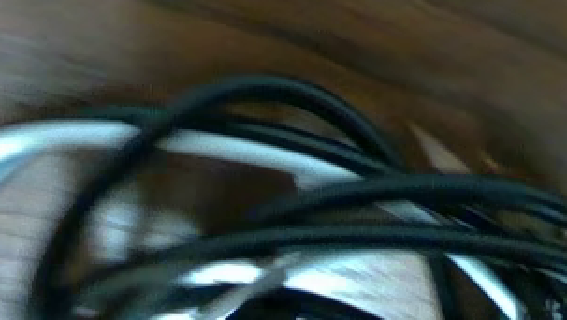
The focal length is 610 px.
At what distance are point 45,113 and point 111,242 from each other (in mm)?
24

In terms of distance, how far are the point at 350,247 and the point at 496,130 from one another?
32 millimetres

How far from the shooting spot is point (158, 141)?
9.8 cm

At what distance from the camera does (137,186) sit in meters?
0.105

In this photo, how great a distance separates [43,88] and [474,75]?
0.067m

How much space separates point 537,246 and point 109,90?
72mm

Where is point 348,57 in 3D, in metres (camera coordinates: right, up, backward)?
(0.011, 0.016, -0.096)

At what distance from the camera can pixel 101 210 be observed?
106 mm

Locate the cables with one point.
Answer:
[407, 201]

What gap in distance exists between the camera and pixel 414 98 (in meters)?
0.099

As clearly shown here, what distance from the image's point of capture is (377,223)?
0.095 m

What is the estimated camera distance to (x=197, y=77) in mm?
98

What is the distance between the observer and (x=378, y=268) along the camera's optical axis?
111mm

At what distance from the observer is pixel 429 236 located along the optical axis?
94 millimetres

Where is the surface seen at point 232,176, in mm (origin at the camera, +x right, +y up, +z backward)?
(-8, -3, -104)
